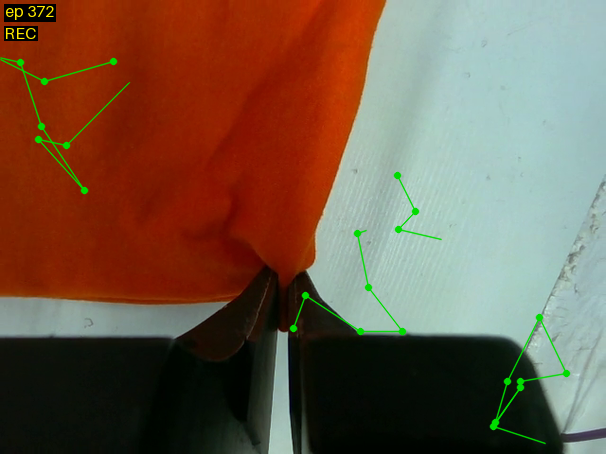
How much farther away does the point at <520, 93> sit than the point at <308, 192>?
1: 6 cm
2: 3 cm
1

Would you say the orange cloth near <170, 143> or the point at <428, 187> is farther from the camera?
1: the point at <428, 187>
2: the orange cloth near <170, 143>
1

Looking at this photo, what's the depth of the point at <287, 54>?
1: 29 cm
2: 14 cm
2

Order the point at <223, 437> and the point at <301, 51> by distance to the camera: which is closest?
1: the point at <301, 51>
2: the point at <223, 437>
2

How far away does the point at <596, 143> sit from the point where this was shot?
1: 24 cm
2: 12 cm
1

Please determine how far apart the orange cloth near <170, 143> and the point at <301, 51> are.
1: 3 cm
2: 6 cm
2

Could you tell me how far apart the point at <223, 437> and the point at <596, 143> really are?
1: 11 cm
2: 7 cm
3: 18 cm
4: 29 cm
4

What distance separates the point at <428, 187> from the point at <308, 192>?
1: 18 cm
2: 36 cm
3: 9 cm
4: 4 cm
3

